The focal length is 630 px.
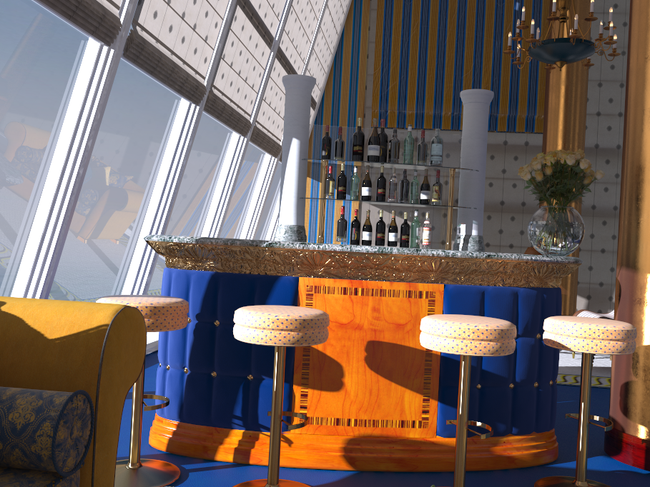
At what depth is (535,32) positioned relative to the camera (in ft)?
30.1

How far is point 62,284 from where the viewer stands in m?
24.1

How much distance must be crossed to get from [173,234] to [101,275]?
3516 mm

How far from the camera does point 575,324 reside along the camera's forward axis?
2.67 m

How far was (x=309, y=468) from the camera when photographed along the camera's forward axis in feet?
9.79

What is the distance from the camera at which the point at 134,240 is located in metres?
25.9

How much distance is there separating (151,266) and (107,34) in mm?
2181

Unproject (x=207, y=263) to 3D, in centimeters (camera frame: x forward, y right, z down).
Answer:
(309, -57, 10)

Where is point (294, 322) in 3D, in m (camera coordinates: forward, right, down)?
(2.44, -0.11, 0.30)

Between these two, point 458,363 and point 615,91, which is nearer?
point 458,363

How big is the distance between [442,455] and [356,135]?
2.15 meters

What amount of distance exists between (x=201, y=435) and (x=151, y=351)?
2823 millimetres

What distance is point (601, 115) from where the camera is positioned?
30.1 ft

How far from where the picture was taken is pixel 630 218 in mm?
3272

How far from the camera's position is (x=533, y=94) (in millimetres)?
9175

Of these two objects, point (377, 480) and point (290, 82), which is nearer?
point (377, 480)

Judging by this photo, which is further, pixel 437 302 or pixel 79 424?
pixel 437 302

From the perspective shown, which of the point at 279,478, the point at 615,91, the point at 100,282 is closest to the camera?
the point at 279,478

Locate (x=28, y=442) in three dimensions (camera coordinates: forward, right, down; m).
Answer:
(1.59, -0.73, 0.49)

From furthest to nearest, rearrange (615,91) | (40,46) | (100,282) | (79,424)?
(100,282) > (40,46) > (615,91) > (79,424)

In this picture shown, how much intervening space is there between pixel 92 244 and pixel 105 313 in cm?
2421

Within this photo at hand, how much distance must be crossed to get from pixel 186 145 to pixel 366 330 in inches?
115

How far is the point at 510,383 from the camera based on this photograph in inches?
123
